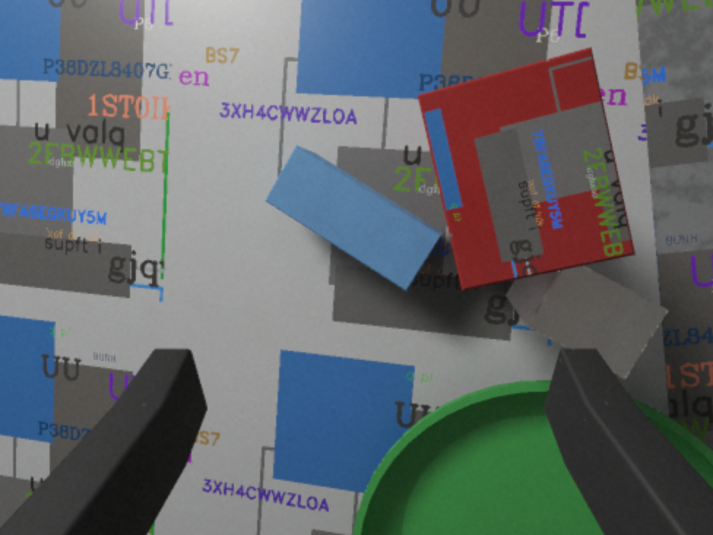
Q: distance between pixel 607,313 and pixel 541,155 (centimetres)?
10.0
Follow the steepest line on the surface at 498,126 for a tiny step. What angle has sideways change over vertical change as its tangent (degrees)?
90
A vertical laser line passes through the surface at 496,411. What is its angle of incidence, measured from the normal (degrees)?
24
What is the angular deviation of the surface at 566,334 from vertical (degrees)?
90
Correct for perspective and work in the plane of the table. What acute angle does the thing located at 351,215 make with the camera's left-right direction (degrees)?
31
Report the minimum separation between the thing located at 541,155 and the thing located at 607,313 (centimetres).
0.7
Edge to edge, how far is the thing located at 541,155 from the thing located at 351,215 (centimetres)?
0.5
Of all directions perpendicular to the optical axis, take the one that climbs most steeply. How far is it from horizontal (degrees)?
13
